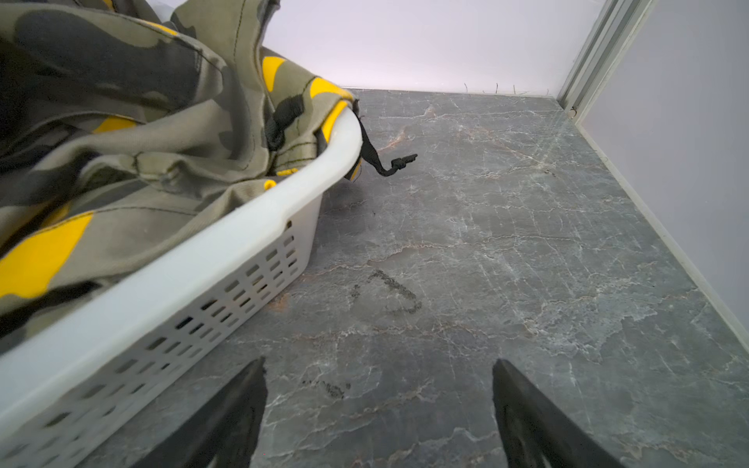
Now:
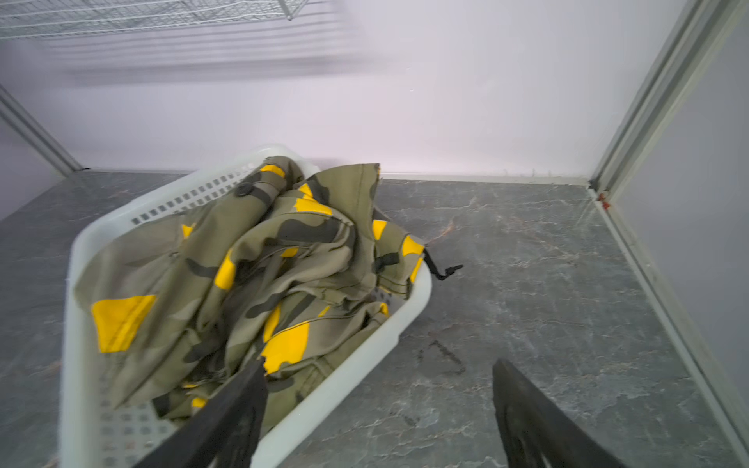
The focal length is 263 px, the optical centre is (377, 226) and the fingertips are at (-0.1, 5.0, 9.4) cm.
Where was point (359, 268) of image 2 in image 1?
[244, 148]
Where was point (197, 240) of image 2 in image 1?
out of view
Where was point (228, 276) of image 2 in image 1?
out of view
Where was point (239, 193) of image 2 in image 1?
out of view
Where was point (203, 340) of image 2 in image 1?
out of view
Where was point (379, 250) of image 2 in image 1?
[273, 104]
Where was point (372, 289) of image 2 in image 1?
[261, 173]
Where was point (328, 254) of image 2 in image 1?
[177, 114]
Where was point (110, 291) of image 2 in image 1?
out of view
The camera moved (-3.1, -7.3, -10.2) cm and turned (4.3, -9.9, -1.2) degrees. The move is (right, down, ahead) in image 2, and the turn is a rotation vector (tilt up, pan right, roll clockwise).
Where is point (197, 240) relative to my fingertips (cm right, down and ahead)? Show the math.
Match in image 1: out of view, so can't triangulate
Depth by eye ≈ 22.2 cm
Right of the camera = (x − centre x) × depth / focal length = (197 − 377) × 22.2 / 263 = -15.2 cm
Down from the camera = (y − centre y) × depth / focal length = (240 − 226) × 22.2 / 263 = 1.2 cm
Offset = (right, down, depth) − fingertips = (-15.2, 1.2, 22.2) − (-0.1, 5.0, 9.4) = (-15.1, -3.8, 12.8) cm
If I closed now, would that point be between the fingertips? no
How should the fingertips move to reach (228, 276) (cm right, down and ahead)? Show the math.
Match in image 1: out of view, so can't triangulate
Depth by eye ≈ 22.0 cm
Right of the camera ≈ -12.5 cm
Down from the camera ≈ 4.0 cm
Offset = (right, down, depth) − fingertips = (-12.5, 4.0, 22.0) − (-0.1, 5.0, 9.4) = (-12.4, -1.0, 12.6) cm
If I closed now, would that point be between the fingertips? no
